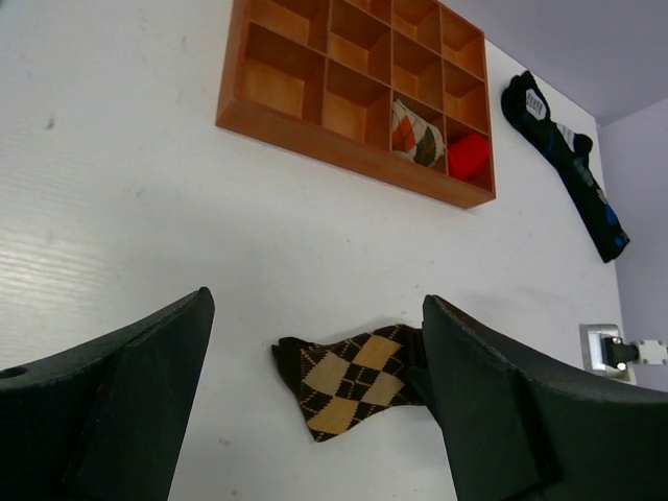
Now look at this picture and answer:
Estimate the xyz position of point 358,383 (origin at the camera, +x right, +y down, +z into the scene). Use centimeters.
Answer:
(2.4, 12.1, 37.8)

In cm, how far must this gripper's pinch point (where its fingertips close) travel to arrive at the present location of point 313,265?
25.7

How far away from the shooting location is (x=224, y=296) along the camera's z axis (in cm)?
35.3

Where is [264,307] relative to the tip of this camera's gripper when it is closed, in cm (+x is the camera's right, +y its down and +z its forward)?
(-5.5, 3.1, 22.0)

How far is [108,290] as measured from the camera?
1.004ft

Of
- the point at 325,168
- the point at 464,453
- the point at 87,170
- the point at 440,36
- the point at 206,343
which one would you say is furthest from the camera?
the point at 440,36

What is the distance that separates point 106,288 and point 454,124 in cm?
42.3

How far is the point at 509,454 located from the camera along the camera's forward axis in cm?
7.6

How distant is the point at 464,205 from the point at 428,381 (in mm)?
264

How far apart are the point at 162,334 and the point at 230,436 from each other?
26.3 cm

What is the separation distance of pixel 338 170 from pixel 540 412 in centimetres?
40.1

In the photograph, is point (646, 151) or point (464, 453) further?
point (646, 151)

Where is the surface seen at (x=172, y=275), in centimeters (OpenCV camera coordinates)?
(-13.1, 1.8, 33.3)

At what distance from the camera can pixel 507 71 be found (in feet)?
2.275

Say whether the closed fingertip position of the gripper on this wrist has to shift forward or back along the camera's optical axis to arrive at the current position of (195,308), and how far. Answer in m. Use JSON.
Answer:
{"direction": "back", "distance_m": 0.019}

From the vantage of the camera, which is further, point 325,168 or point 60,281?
point 325,168

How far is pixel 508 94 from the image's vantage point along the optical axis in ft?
2.129

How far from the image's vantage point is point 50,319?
28.3 centimetres

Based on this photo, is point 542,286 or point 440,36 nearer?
point 440,36

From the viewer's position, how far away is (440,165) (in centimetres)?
47.6

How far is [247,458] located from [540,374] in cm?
31.6

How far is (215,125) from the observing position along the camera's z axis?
0.380 meters

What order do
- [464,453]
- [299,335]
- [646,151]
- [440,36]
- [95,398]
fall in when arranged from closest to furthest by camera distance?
[95,398] < [464,453] < [299,335] < [440,36] < [646,151]

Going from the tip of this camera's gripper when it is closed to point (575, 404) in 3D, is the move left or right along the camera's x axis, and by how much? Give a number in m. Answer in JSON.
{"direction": "right", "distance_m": 0.040}

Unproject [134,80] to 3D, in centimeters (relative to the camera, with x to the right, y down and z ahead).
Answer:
(-17.0, -14.8, 34.7)

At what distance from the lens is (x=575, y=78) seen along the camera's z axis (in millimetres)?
750

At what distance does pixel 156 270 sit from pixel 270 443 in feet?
0.572
